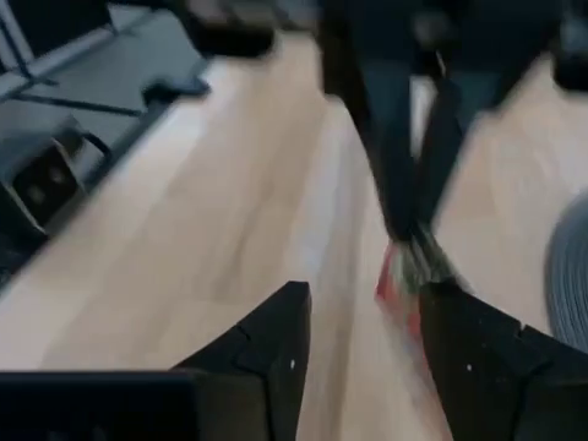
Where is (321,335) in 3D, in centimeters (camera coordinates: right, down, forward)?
(1.4, 5.8, 20.4)

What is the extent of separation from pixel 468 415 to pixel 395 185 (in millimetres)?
65

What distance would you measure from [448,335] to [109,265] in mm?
207

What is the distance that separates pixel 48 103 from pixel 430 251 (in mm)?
2281

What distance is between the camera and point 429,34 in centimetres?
12.1

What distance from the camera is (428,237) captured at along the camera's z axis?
0.369 ft

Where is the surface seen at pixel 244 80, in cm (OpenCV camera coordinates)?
(-5.0, -14.6, 42.4)

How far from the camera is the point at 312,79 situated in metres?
0.43

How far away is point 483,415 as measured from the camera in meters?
0.07

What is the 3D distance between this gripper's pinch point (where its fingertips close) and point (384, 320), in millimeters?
111

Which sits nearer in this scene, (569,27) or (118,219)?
(569,27)

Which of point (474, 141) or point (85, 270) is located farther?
point (474, 141)

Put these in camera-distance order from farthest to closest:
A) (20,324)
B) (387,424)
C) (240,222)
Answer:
(240,222) > (20,324) > (387,424)

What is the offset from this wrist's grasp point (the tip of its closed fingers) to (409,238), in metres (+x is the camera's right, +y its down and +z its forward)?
(0.014, -0.014, 0.009)

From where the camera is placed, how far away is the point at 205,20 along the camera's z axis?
15.6cm

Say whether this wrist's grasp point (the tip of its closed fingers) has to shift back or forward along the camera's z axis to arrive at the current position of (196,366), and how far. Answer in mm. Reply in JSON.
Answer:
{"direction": "back", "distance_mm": 47}

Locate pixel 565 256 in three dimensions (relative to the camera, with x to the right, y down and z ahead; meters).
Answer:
(0.173, 0.023, 0.241)

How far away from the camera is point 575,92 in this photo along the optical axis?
0.15 m

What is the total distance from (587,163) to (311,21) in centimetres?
30.5

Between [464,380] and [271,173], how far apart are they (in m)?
0.24

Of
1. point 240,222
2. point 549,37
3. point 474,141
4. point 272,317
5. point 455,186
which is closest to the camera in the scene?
point 272,317

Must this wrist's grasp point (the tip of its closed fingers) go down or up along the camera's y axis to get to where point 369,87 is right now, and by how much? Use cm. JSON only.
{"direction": "up", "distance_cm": 5.9}

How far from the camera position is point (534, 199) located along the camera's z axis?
284mm

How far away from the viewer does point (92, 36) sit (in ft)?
8.55

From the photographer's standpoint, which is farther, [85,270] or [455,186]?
[455,186]

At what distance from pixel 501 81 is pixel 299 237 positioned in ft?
0.52

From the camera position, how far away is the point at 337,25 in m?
0.13
